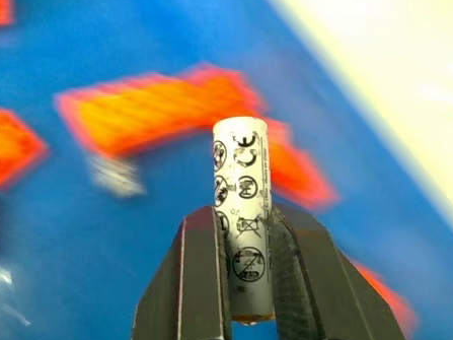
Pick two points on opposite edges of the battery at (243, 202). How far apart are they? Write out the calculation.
Real size ≈ 4.9 cm
Endpoints: (240, 117), (248, 321)
Size in the image = √((248 − 240)² + (321 − 117)²) = 204 px
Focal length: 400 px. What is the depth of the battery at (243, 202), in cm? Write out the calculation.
Distance from the camera = focal length × real size ÷ size in the image = 400 × 4.9 ÷ 204 = 9.6 cm
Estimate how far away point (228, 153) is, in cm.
10.0
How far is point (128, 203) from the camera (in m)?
0.183
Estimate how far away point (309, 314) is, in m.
0.062
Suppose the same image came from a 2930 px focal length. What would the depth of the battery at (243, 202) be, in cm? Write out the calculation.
Distance from the camera = focal length × real size ÷ size in the image = 2930 × 4.9 ÷ 204 = 70.4 cm
